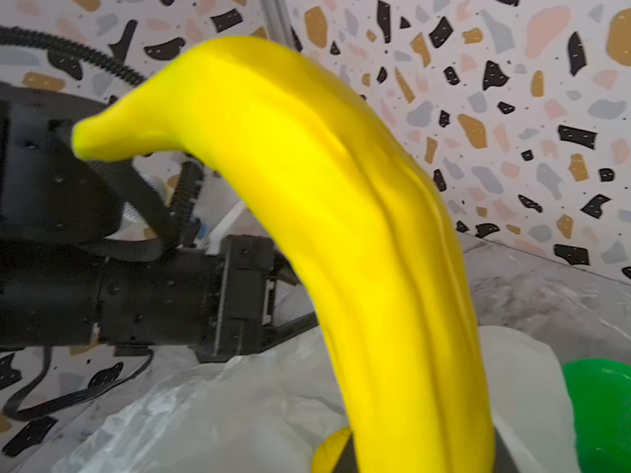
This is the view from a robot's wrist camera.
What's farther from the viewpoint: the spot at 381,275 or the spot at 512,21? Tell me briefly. The spot at 512,21, by depth.
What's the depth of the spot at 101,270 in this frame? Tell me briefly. About 10.6 in.
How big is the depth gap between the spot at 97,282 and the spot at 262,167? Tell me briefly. 7.6 in.
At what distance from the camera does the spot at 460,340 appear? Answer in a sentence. I'd estimate 2.7 in.
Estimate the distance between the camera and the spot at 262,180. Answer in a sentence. That's 2.9 in.
